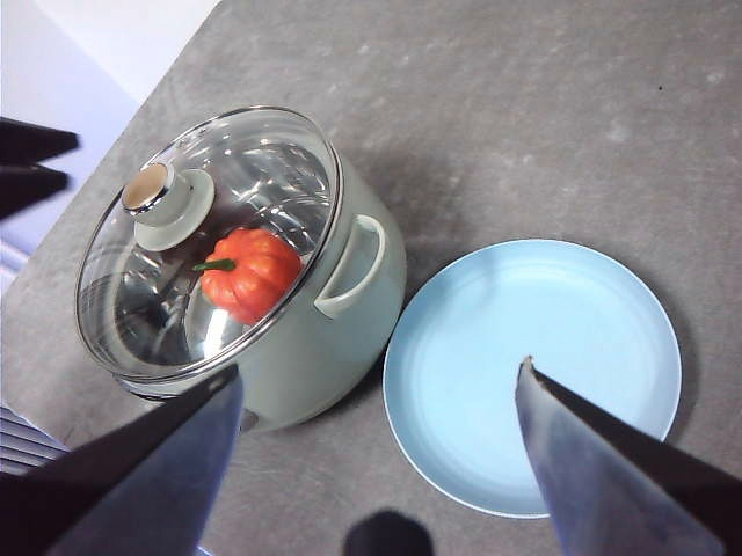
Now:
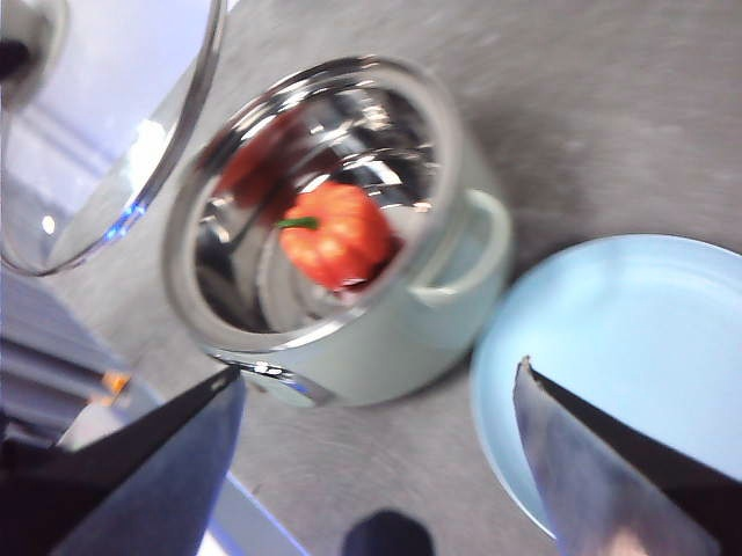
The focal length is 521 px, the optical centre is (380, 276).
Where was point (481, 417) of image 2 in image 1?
[393, 416]
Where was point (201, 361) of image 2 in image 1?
hidden
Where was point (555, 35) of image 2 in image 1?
[431, 94]
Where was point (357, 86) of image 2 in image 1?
[260, 144]
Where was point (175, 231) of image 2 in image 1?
[98, 284]
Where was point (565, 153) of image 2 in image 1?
[447, 187]
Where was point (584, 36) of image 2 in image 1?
[454, 92]
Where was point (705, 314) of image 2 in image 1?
[566, 300]
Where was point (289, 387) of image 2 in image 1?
hidden
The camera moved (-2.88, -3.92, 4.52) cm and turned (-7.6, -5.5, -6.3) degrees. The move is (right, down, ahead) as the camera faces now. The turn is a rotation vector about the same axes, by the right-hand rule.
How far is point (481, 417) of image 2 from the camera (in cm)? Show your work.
Match in image 1: (393, 416)
Lens distortion: small
With the camera's turn undone = (393, 416) rotated by (7.6, 5.5, 6.3) degrees = (431, 348)
Disparity in y = 348 − 417 = -69 px
Pixels from centre = 348 − 276 = 72 px
Depth = (focal length × move down − pixels from centre × move ahead) ÷ disparity = (521 × (-3.92) − 72 × 4.52) ÷ (-69) = (-2042.32 − 325.44) ÷ (-69) = -2367.76 ÷ (-69) = 34.3 cm
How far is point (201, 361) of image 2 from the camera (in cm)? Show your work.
Match in image 1: hidden, so can't triangulate
Depth ≈ 52.2 cm
